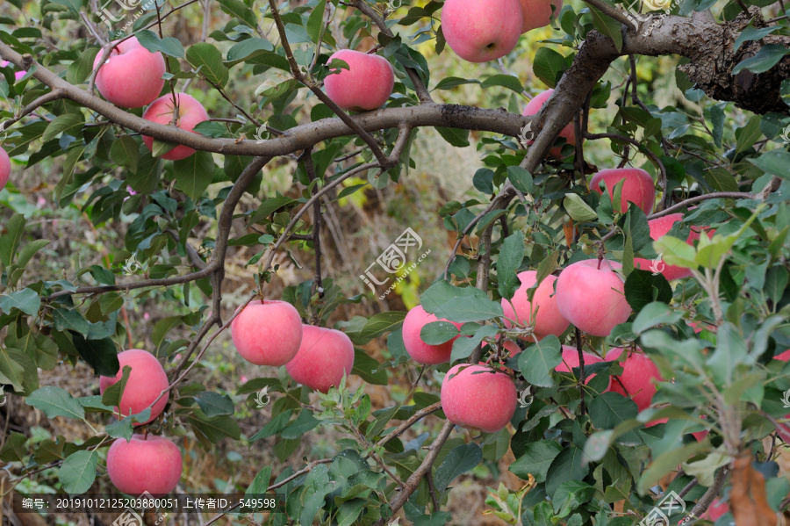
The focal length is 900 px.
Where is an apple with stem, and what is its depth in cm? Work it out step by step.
Position in the image: (139, 384)
Edges: (132, 349), (147, 422)
Size in the image = √((147 − 132)² + (422 − 349)²) = 75 px
Actual size ≈ 9.8 cm
Depth = focal length × actual size / size in the image = 900 × 9.8 / 75 = 117.6 cm
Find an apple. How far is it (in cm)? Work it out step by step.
Position in the image: (478, 398)
Edges: (441, 385), (514, 410)
Size in the image = √((514 − 441)² + (410 − 385)²) = 77 px
Actual size ≈ 8.1 cm
Depth = focal length × actual size / size in the image = 900 × 8.1 / 77 = 94.7 cm
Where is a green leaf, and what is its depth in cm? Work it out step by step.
Position in the image: (510, 264)
Edges: (505, 297), (515, 232)
Size in the image = √((515 − 505)² + (297 − 232)²) = 66 px
Actual size ≈ 6.8 cm
Depth = focal length × actual size / size in the image = 900 × 6.8 / 66 = 92.7 cm
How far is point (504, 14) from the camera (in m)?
1.011
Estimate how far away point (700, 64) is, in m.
1.000
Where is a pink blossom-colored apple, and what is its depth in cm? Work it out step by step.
Position in the image: (592, 296)
Edges: (572, 263), (612, 328)
Size in the image = √((612 − 572)² + (328 − 263)²) = 76 px
Actual size ≈ 7.4 cm
Depth = focal length × actual size / size in the image = 900 × 7.4 / 76 = 87.6 cm
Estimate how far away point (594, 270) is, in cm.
87.8
